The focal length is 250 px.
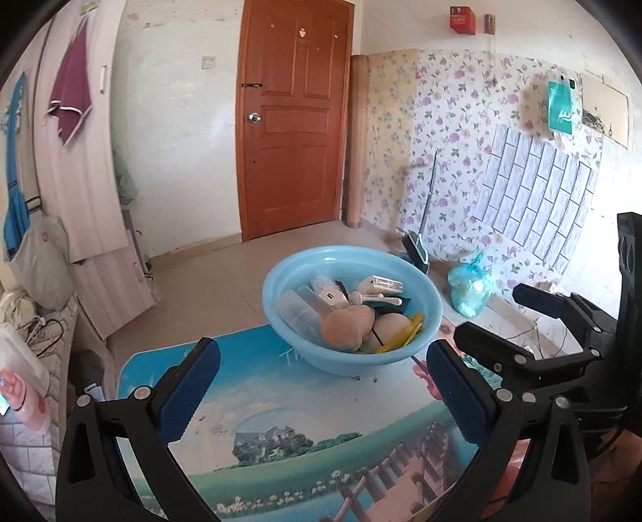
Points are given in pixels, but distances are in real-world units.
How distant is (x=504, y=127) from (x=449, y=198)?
593 mm

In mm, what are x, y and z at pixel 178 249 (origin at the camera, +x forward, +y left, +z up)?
(1474, 977, 135)

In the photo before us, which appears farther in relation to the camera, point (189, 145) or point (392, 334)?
point (189, 145)

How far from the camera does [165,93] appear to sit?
0.92 metres

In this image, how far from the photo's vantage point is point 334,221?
2.17 metres

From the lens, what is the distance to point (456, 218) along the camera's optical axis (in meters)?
1.34

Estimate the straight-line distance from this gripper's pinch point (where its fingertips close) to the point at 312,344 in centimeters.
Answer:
12.9

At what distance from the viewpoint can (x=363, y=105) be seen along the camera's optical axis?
156.5 centimetres

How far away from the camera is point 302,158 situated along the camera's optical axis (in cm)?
169.4

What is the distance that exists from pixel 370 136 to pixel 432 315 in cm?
177.8

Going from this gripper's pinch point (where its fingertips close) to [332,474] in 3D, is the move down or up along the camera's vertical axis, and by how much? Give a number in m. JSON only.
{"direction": "down", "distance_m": 0.191}

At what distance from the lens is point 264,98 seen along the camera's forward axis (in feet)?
4.22

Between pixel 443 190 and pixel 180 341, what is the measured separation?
5.534 ft

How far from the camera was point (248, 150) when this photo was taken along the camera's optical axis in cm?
143.3

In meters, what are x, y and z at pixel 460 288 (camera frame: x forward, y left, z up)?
(1.208, -0.759, -0.110)

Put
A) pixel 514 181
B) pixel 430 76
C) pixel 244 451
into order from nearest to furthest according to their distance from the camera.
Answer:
pixel 244 451, pixel 514 181, pixel 430 76

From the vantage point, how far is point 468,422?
0.06 m

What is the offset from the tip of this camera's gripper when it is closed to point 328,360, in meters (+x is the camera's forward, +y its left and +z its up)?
(0.108, -0.007, -0.058)

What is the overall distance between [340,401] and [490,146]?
142.4cm

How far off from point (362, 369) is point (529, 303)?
0.665 feet

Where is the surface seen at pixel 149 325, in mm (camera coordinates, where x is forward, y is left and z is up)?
(1014, 886, -289)

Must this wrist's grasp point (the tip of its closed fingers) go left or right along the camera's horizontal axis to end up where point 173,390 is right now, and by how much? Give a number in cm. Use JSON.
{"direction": "left", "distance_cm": 5.1}

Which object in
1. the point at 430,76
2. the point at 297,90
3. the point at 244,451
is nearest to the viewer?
the point at 244,451

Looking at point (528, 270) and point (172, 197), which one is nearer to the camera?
point (528, 270)

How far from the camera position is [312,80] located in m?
1.38

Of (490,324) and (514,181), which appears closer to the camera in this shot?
(514,181)

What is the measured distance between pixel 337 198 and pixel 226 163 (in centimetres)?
101.2
